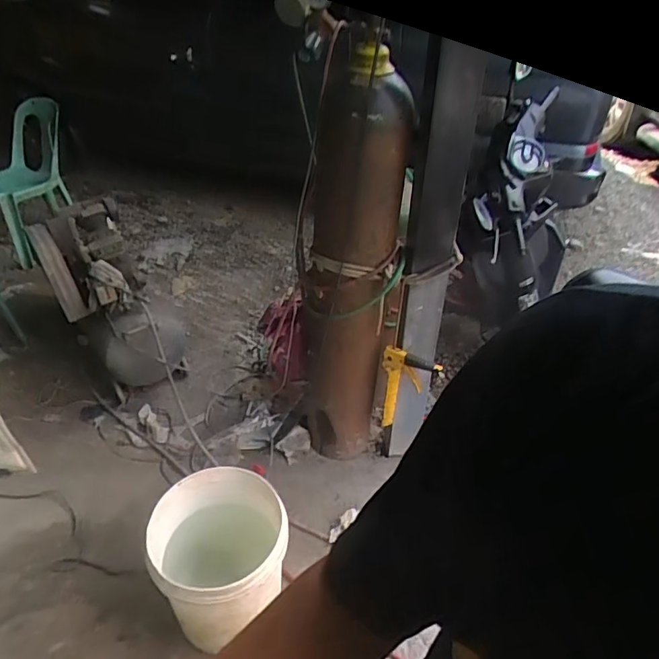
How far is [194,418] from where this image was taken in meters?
1.971

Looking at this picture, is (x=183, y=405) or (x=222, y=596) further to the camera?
(x=183, y=405)

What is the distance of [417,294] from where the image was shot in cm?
142.8

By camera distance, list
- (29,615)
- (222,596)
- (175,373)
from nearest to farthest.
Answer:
(222,596) < (29,615) < (175,373)

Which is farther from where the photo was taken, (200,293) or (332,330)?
(200,293)

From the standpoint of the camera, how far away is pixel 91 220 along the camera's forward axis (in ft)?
6.448

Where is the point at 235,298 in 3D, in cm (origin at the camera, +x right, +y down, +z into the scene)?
(-48.5, -16.1, 272.1)

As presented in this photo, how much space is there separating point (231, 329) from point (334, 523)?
46.16 inches

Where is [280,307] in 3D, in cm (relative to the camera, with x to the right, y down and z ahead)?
(-15.6, -7.0, 169.5)

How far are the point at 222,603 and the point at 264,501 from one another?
263 millimetres

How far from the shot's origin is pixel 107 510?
164.5 cm

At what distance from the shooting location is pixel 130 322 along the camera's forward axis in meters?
1.849

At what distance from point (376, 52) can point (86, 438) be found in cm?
158.4

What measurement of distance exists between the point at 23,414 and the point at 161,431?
581 mm

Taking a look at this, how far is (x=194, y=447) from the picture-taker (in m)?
1.841

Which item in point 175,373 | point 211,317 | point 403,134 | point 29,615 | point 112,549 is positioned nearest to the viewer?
point 403,134

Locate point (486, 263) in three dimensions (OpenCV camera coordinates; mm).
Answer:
(536, -224, 1809)

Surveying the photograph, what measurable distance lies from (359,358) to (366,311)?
21.0 cm

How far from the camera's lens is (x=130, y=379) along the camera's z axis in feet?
6.637

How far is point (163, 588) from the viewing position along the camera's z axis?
3.698 feet

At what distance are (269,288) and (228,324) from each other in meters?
0.411

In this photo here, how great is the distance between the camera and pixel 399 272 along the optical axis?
135.5 cm

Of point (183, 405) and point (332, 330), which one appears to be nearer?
point (332, 330)
